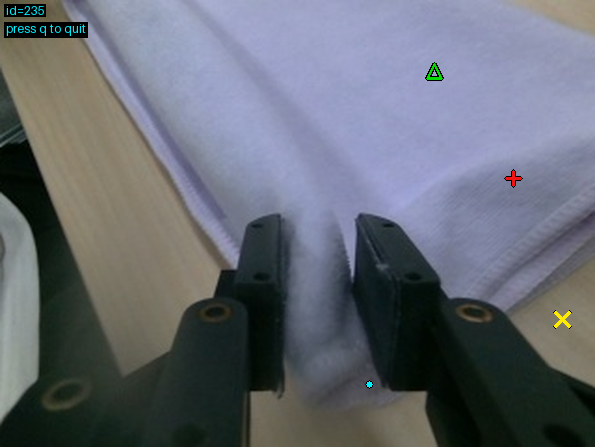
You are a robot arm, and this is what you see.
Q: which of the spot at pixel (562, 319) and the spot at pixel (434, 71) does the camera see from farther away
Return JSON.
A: {"value": "spot at pixel (434, 71)"}
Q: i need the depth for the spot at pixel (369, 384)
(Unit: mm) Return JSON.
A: {"value_mm": 130}
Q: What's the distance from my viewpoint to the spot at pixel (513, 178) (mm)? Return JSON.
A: {"value_mm": 120}
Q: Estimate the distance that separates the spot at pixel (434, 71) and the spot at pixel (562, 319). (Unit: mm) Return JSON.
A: {"value_mm": 118}
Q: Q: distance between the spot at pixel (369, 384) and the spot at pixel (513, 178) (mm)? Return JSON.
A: {"value_mm": 77}
